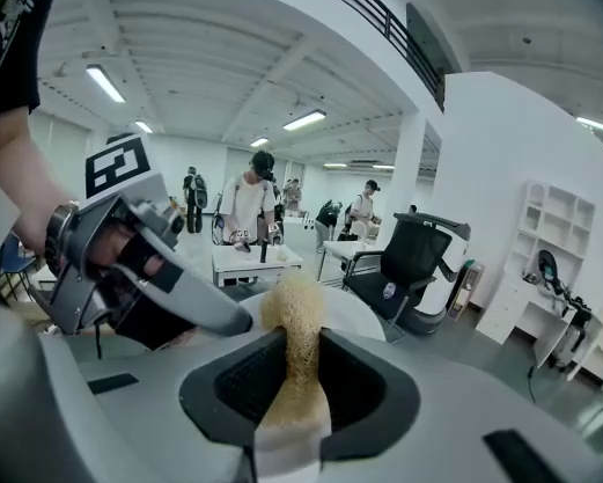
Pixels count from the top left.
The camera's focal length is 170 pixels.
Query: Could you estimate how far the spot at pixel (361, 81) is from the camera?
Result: 66.0 in
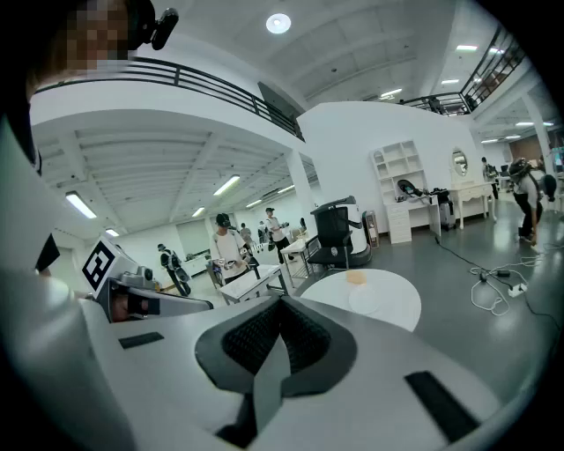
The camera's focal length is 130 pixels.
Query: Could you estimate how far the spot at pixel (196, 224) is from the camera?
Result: 203.9 in
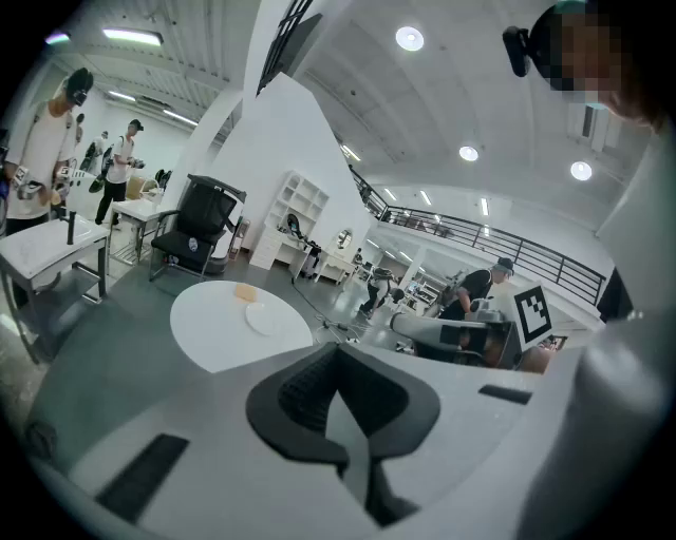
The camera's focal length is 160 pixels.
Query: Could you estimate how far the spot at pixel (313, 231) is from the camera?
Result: 137.4 in
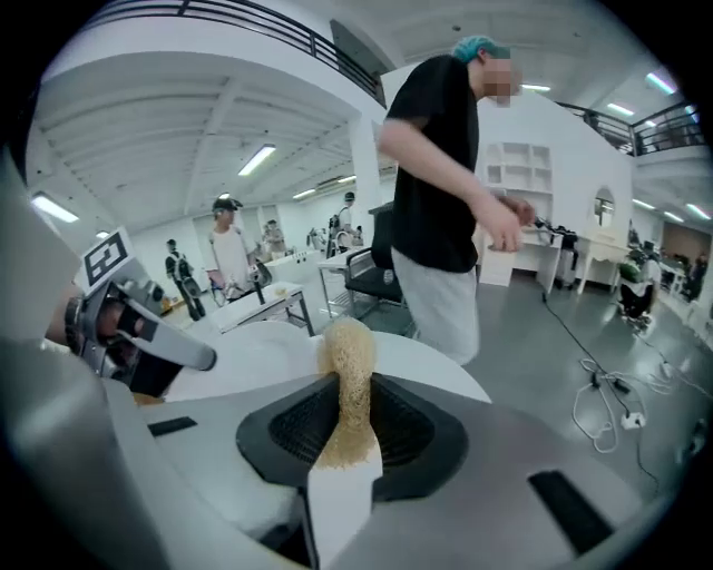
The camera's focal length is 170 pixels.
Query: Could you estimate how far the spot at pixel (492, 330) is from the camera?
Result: 46.7 in
